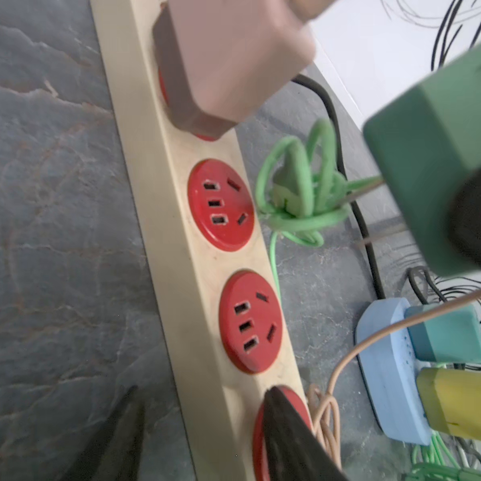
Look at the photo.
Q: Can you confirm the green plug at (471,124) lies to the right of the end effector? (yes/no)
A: Yes.
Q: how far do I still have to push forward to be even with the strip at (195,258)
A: 21 mm.
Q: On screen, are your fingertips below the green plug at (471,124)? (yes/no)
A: Yes.
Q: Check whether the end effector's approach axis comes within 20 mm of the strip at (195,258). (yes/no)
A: No.
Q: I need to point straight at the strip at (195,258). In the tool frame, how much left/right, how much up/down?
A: Left: 3 mm, then up: 41 mm.
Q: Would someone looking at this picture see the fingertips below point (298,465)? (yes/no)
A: No.
